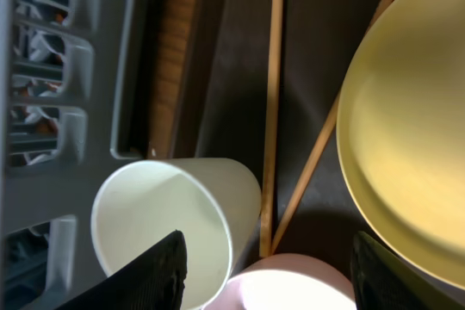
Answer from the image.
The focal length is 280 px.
Report the distance the yellow plate at pixel (448, 137) lies ahead of the fingertips along the gripper's heading. I need it in meters. Answer in a sentence. Answer: The yellow plate at pixel (448, 137) is 0.094 m ahead.
whats the distance to the white cup at pixel (164, 225) from the gripper fingers
I need it in meters. Answer in a sentence. Answer: The white cup at pixel (164, 225) is 0.115 m away.
Side of the yellow plate at pixel (448, 137) with respect to the end effector: left or right? Tell me briefly. Answer: Right, as far as I can tell.
